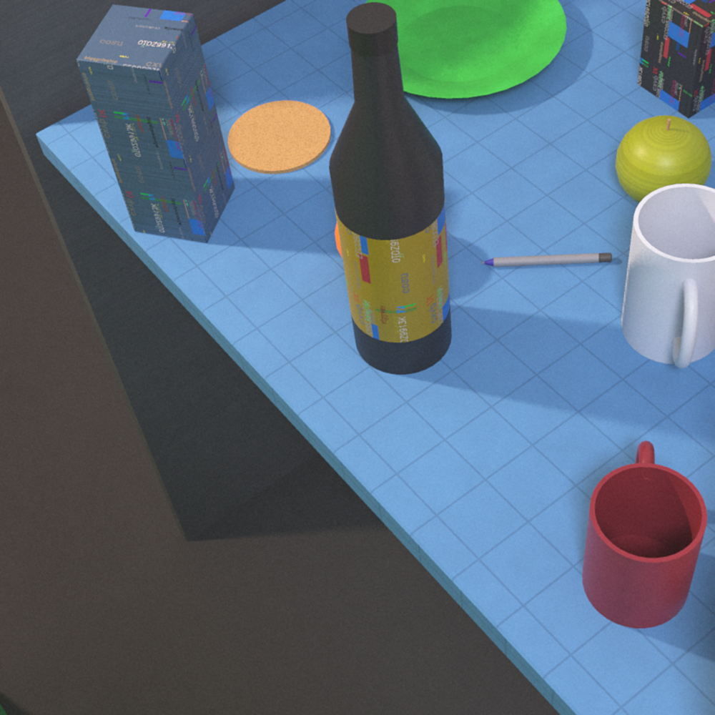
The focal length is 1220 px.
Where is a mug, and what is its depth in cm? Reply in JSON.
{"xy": [671, 279], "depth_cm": 84.4}
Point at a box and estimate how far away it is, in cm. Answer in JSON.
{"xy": [159, 120], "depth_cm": 93.4}
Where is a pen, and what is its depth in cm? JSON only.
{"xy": [549, 259], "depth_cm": 98.1}
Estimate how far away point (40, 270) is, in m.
2.142
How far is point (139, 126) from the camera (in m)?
0.946
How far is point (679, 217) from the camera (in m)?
0.894
